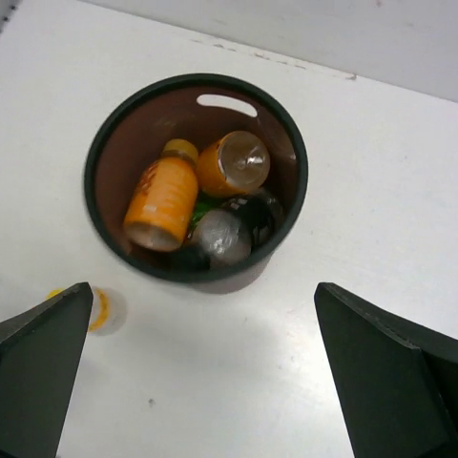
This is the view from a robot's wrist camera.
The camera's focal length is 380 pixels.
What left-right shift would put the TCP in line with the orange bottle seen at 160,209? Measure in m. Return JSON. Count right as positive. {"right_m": -0.042}
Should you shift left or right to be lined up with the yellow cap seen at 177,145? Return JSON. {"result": "left"}
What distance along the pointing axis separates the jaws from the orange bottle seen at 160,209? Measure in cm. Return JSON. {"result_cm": 18.0}
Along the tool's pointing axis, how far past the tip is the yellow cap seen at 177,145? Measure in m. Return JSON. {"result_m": 0.264}
